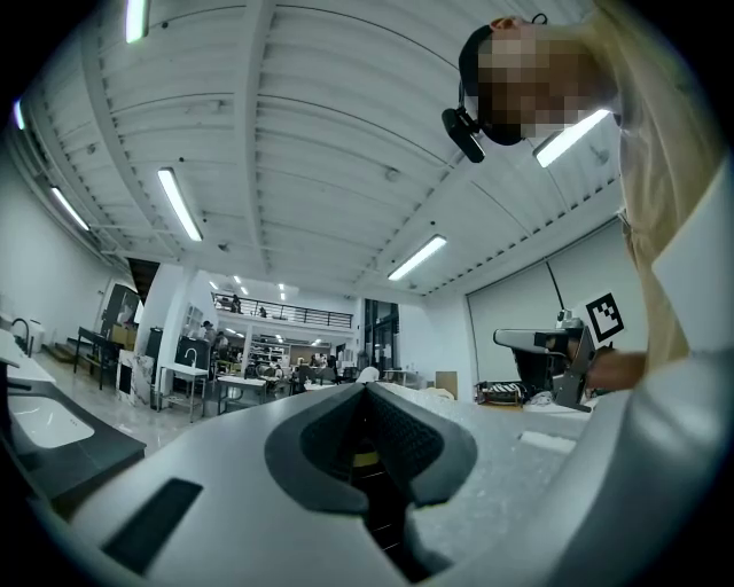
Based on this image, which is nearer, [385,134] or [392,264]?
[385,134]

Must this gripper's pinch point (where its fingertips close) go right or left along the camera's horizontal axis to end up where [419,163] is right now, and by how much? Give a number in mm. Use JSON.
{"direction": "right", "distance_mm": 490}

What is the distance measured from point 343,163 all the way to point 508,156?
1.721 m

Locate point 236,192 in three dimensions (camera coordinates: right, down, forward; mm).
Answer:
(-1608, -1243, 1621)

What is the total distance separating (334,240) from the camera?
2.621 meters

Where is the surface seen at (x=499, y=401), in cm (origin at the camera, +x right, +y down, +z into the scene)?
(211.5, 175.7, 215.1)

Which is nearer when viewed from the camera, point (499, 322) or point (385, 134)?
point (385, 134)

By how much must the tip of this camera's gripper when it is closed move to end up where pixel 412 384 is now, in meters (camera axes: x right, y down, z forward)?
(1.080, 2.247, 3.919)

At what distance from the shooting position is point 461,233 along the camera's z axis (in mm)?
2381

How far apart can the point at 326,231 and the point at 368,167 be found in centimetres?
113.5

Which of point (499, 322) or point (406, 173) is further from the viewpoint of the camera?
point (499, 322)

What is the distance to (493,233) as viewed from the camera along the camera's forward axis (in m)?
2.310

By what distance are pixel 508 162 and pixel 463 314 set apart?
2915 millimetres

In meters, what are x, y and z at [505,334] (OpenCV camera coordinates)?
(0.205, 0.061, 0.219)

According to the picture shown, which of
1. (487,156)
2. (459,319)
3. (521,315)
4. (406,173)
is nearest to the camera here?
(487,156)

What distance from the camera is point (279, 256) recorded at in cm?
297.6

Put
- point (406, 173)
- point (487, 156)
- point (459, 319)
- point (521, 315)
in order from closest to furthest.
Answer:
point (487, 156) < point (406, 173) < point (521, 315) < point (459, 319)

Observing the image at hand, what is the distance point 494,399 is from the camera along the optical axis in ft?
7.375

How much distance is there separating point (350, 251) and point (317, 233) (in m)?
0.666

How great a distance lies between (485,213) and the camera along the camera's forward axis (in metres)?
1.981

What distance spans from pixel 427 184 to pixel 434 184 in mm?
79

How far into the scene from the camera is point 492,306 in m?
3.040

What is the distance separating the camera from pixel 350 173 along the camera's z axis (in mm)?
1590

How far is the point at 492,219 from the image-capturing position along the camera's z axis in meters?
2.062

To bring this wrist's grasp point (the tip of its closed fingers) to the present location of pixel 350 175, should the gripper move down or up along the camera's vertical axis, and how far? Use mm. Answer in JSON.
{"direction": "up", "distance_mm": 1304}

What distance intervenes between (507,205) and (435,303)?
281.7 cm

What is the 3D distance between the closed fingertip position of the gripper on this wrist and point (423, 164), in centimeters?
199.4
